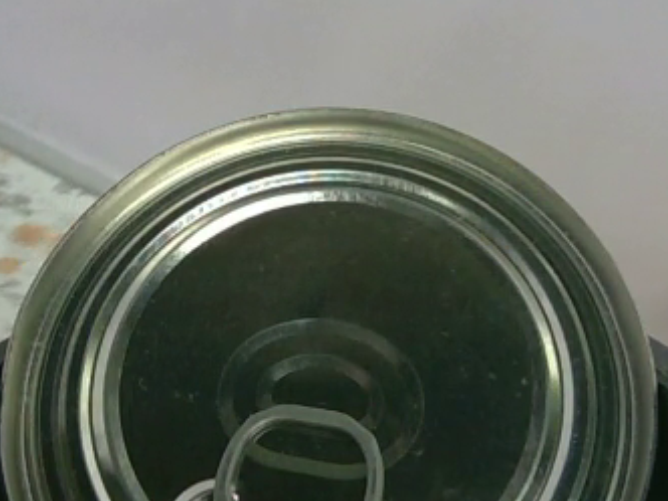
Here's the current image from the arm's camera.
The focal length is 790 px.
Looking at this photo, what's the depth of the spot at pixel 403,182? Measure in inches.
4.1 in

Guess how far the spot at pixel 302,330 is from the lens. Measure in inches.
4.0 in

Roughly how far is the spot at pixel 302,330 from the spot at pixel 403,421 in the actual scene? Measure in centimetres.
1.7 cm

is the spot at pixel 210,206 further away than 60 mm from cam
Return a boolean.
true

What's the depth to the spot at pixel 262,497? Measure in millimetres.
93 mm

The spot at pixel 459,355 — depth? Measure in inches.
3.9 in

